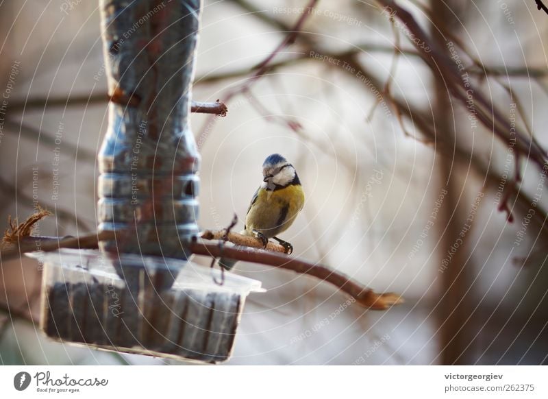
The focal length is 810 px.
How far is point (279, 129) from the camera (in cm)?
67.7
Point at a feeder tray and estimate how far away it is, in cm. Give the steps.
Position in the image: (140, 304)
Edges: (42, 292), (239, 317)
Size in pixels = sqrt((239 - 42)^2 + (317 - 292)^2) = 199 px
True size ≈ 15.0 cm
Depth = focal length * true size / size in pixels = 810 * 15.0 / 199 = 61.1 cm
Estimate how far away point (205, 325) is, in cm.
61.2
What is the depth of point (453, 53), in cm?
70.3
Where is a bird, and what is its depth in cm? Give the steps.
Position in the image: (272, 204)
Edges: (230, 269), (289, 163)
Size in pixels = sqrt((289 - 230)^2 + (269 - 163)^2) = 121 px
True size ≈ 9.8 cm
Depth = focal length * true size / size in pixels = 810 * 9.8 / 121 = 65.6 cm
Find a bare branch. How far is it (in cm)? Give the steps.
Position in the image: (301, 269)
Edges: (194, 242), (402, 301)
Size in pixels = sqrt((402 - 194)^2 + (301 - 242)^2) = 216 px
True size ≈ 16.7 cm
Depth = focal length * true size / size in pixels = 810 * 16.7 / 216 = 62.6 cm
